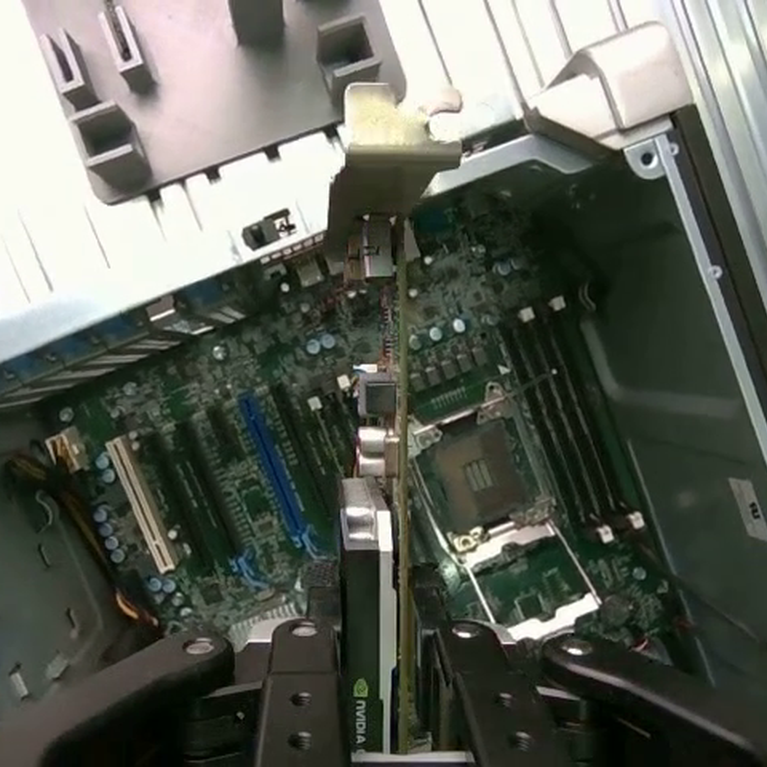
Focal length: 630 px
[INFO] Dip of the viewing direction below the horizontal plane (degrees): 83
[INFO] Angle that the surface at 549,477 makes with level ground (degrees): 2
